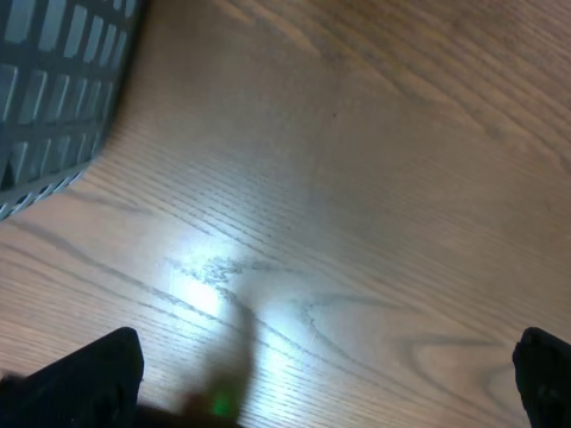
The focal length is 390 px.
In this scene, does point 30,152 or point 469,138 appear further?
point 469,138

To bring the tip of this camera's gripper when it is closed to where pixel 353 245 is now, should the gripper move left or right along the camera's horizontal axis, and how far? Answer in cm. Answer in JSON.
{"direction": "right", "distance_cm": 5.6}

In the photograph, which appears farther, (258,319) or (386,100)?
(258,319)

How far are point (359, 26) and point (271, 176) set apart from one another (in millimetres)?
147

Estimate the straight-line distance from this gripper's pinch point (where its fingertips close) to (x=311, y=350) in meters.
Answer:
0.308

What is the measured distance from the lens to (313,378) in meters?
0.392

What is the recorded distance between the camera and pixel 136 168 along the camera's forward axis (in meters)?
0.350

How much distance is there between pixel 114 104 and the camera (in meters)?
0.324

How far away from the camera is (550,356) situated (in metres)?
0.075

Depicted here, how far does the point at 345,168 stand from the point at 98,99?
197mm

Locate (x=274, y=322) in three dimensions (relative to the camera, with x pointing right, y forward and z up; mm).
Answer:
(-10, 379, -106)

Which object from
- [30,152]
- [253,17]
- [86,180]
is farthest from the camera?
[86,180]

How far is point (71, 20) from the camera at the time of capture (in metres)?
0.204

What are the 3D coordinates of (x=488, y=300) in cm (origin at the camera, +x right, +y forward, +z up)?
(20.4, 36.8, -8.7)

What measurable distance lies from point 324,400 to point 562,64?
393 millimetres

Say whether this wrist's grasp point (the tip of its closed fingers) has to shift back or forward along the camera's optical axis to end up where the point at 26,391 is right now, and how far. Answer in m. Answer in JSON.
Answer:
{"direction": "back", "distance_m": 0.024}

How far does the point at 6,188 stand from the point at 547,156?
0.404 m

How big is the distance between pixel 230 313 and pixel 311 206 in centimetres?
13.0

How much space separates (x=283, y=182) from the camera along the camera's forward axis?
34.8 centimetres

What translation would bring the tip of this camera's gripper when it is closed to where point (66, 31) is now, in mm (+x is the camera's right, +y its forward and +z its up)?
(-118, 109, 125)

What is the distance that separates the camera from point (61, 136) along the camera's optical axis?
243 mm

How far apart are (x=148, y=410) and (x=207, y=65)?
0.340 m

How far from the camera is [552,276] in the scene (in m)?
0.359

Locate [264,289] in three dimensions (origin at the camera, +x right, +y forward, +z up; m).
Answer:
(-0.019, 0.372, -0.072)

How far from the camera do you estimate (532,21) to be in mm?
309

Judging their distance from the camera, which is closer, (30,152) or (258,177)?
(30,152)

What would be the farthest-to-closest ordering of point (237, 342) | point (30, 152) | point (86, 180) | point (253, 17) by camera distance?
point (237, 342) > point (86, 180) > point (253, 17) > point (30, 152)
